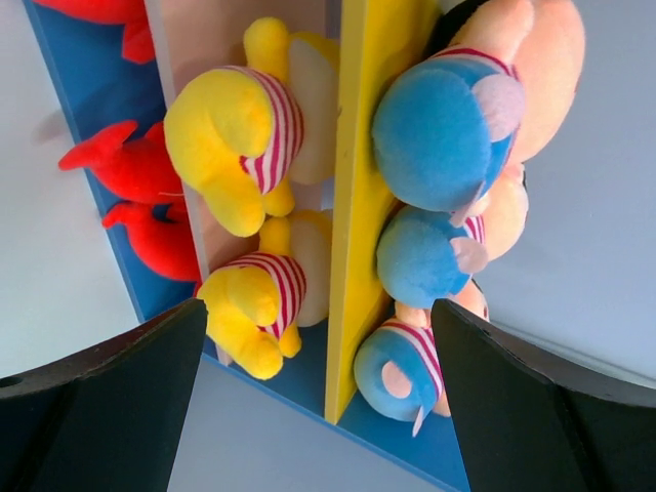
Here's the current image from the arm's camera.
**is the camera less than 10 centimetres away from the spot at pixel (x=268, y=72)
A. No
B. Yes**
A

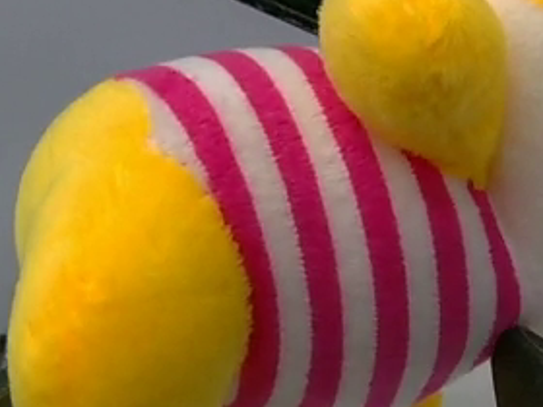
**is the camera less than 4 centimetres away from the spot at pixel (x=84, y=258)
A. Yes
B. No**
B

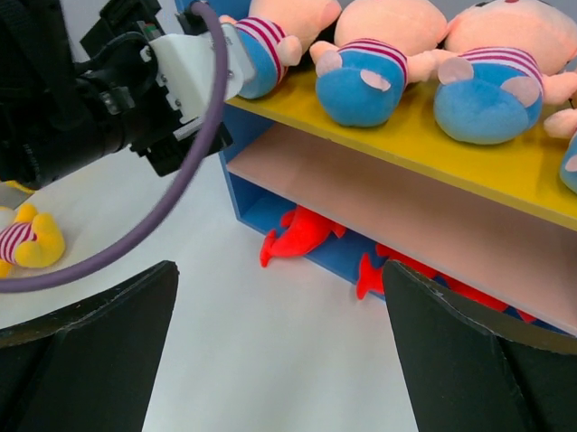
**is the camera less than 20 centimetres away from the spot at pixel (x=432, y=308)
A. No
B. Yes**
B

